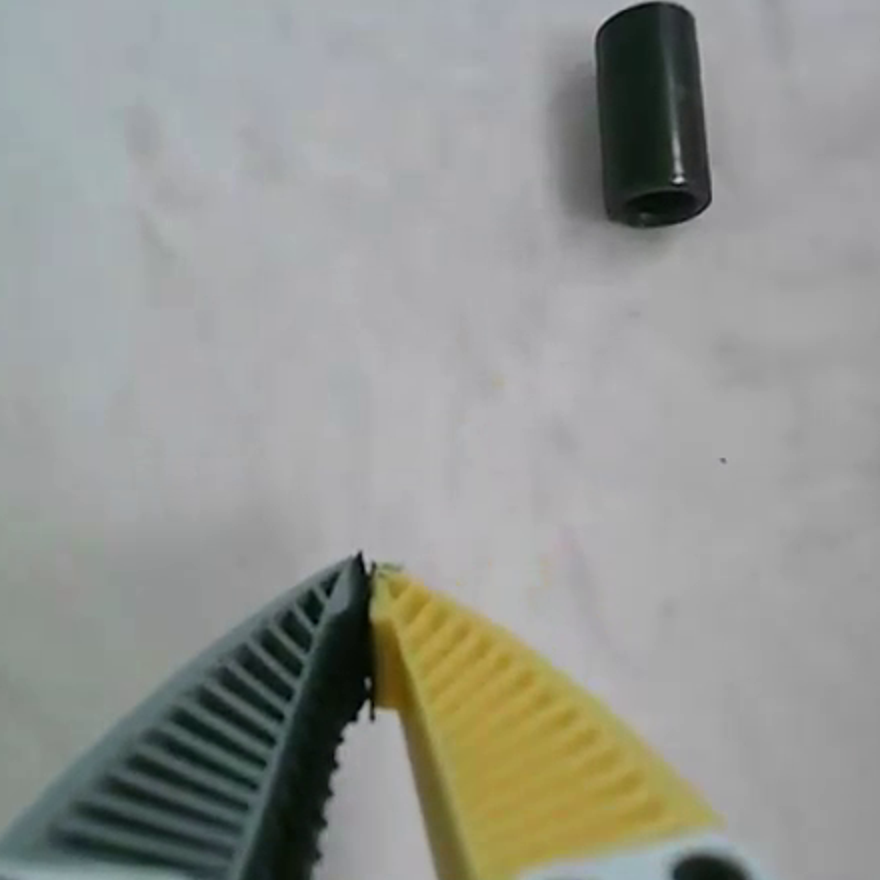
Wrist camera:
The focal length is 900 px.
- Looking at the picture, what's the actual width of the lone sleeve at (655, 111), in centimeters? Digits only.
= 2
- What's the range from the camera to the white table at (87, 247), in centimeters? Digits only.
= 17
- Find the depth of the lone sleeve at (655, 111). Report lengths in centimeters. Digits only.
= 16
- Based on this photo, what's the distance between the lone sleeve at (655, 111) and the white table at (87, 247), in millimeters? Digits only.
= 109
